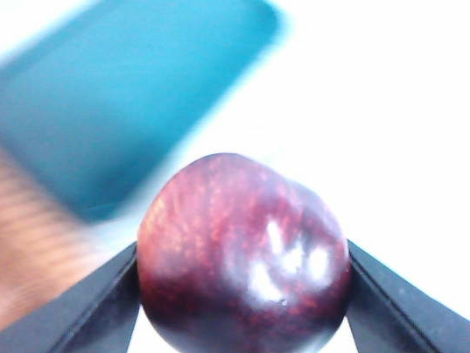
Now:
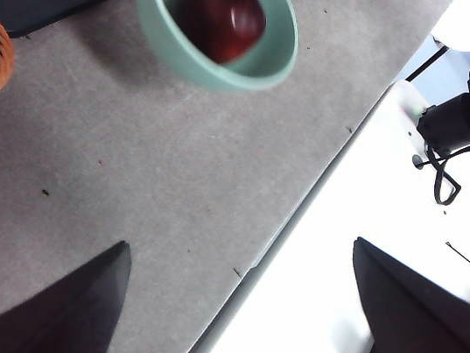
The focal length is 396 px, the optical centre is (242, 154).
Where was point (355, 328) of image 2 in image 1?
out of view
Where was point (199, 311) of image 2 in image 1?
out of view
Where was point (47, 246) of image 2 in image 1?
out of view
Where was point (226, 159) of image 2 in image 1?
hidden
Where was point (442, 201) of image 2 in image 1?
out of view
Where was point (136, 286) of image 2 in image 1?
out of view
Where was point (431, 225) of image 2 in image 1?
out of view
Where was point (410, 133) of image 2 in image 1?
out of view
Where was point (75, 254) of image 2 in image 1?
out of view
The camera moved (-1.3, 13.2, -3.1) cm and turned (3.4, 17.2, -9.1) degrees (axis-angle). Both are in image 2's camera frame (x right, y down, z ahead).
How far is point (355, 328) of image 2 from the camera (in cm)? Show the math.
Same point in image 1: out of view, so can't triangulate
Depth by eye ≈ 37.8 cm
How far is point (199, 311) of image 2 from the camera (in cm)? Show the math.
Same point in image 1: out of view, so can't triangulate
Depth by eye ≈ 30.8 cm
